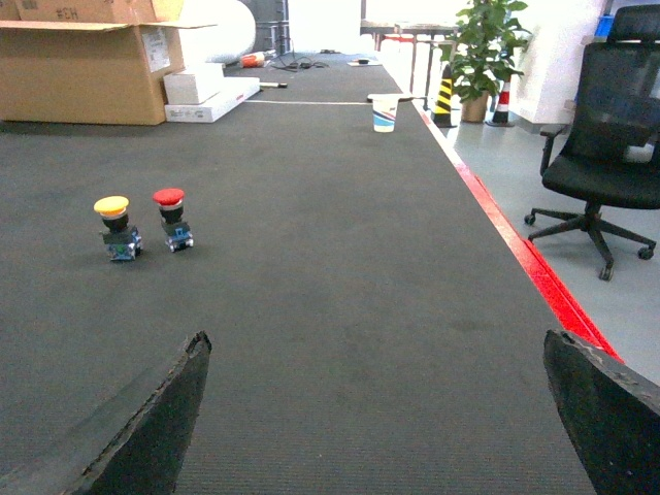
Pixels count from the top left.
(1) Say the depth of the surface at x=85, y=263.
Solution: 52.7 cm.
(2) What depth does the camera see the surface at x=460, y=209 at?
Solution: I'd estimate 70.4 cm.
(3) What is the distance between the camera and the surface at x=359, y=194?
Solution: The depth is 75.3 cm.
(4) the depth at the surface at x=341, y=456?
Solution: Approximately 31.0 cm.
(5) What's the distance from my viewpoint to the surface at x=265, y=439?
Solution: Estimated at 32.0 cm.
